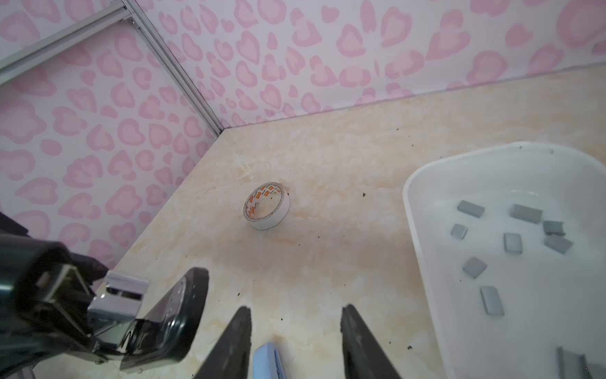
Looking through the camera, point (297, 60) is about 57 cm away.
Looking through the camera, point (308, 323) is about 29 cm away.
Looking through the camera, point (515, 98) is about 38 cm away.
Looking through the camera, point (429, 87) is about 50 cm away.
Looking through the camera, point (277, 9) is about 50 cm away.
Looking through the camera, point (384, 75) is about 52 cm away.
